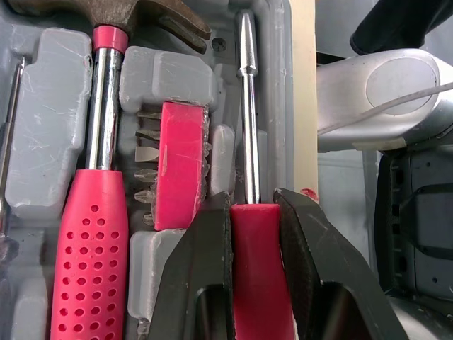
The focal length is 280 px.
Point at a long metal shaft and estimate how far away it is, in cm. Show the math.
Location: (104, 111)
Edges: (99, 169), (110, 48)
Size in the image = sqrt((110 - 99)^2 + (169 - 48)^2) = 121 px
Real size: about 4.5 cm
Distance = focal length * real size / size in the image = 280 * 4.5 / 121 = 10.4 cm
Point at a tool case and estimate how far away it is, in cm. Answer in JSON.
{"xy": [161, 71], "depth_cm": 10.5}
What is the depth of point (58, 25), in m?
0.11
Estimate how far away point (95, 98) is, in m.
0.10
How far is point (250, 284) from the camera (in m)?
0.08
